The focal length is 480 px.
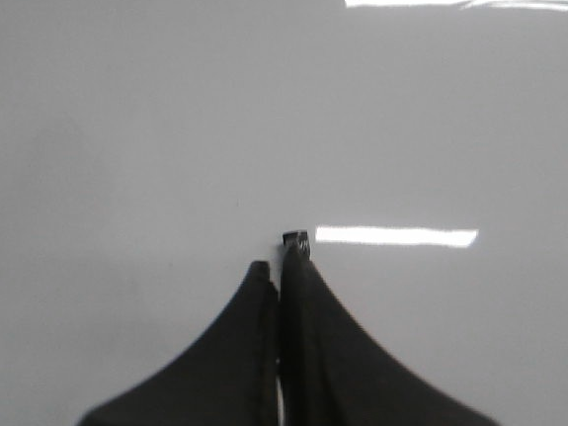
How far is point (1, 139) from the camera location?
425mm

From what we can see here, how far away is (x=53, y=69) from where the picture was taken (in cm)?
42.8

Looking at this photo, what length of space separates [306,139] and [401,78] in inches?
4.01

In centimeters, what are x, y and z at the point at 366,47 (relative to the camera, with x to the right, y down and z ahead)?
(7.5, -14.9, 43.1)

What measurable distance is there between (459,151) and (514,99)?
68 millimetres

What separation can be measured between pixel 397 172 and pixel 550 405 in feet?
0.76

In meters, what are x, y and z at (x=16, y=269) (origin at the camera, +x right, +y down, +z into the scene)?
(-0.227, 0.047, 0.418)

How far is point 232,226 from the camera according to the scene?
42.3 cm

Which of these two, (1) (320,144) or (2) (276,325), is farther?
(1) (320,144)

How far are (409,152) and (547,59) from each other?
0.15 metres

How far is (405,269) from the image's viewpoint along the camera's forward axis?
422 mm

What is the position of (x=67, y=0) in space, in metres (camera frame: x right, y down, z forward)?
(-0.196, -0.192, 0.432)

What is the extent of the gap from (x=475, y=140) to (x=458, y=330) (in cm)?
16.5

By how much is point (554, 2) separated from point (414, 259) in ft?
0.88

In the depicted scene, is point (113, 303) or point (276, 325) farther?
point (113, 303)

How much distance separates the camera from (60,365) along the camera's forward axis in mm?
414

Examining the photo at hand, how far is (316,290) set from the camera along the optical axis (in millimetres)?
104

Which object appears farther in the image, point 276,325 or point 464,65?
point 464,65

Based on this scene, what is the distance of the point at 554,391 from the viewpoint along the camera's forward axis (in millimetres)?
416

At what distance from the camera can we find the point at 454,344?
41.8 cm

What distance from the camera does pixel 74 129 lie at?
1.401 ft
